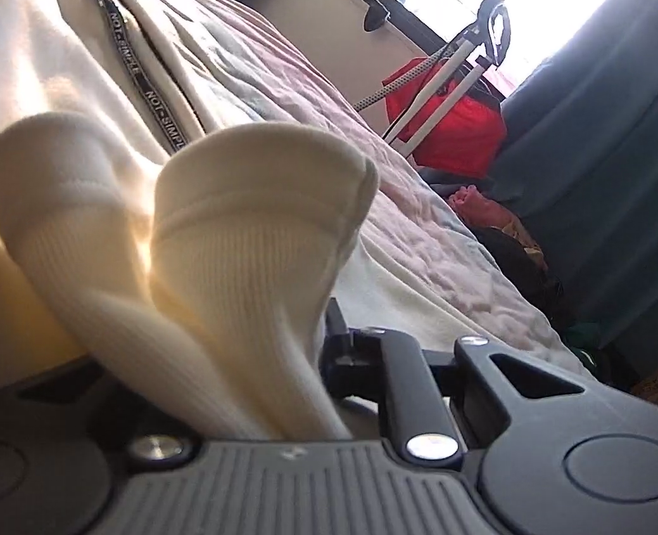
Operator: In three-dimensional space, how far apart are point 4,528 and point 548,197, in m? No need to be exact.
Robot: 1.7 meters
Operator: In three-dimensional space, how far apart are point 603,16 and point 648,148, in m? No need to be exact.
Robot: 0.5 meters
Operator: In three-dimensional space, how far apart are point 390,174 and point 424,150, in m? No need to be exact.
Robot: 0.8 meters
Operator: closer one? point 390,174 / point 424,150
Robot: Point 390,174
Operator: depth of point 548,197
Report lengths in m. No need to be exact.
Robot: 1.5 meters
Operator: Find the depth of point 603,16. Report lengths in m. No need to be exact.
Robot: 1.3 meters
Operator: Tell me the distance from the viewpoint to point 531,237. Report lengths in m. No need to be exact.
Robot: 1.4 meters
Operator: Depth reading at point 648,148, in m? No need to be exact.
Robot: 1.4 meters
